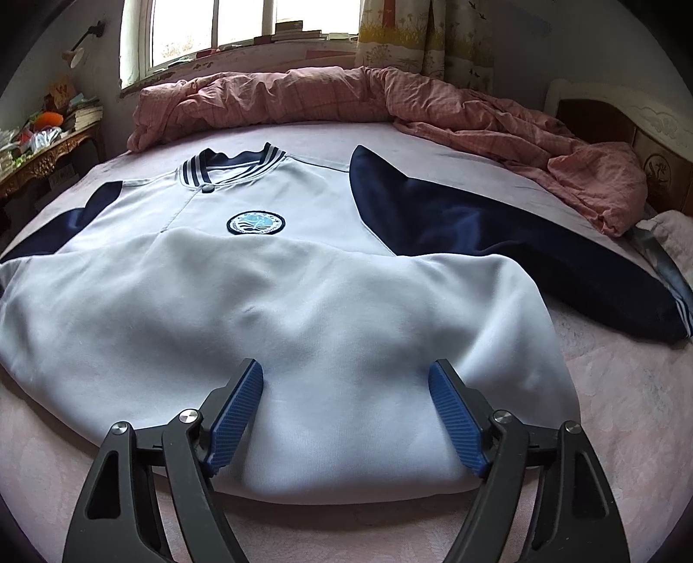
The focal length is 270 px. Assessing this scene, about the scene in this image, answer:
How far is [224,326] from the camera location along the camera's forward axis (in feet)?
0.41

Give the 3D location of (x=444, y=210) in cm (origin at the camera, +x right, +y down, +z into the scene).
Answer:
(11.2, -9.2, 27.8)

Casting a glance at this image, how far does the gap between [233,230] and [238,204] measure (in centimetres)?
6.5

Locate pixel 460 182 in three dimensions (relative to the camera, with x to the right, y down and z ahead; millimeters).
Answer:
(181, -172, 367)

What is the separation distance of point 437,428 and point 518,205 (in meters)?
0.39

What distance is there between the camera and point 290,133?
0.57 meters

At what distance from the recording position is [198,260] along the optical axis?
5.86 inches

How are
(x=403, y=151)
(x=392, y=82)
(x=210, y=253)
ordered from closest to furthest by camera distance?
(x=210, y=253), (x=403, y=151), (x=392, y=82)

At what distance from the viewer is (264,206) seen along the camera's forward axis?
280mm

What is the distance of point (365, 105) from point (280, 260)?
2.610ft

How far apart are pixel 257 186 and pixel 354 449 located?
327 mm

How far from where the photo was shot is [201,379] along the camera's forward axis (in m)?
0.11

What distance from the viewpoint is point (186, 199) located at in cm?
28.7

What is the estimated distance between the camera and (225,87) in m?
0.63

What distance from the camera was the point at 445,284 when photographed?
0.451ft

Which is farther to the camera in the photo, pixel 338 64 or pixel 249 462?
pixel 338 64

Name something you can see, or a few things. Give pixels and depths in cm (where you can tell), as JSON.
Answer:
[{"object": "pink bed", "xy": [628, 412]}, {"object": "white-and-navy jacket", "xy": [303, 295], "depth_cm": 13.8}]

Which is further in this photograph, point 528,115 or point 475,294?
point 528,115
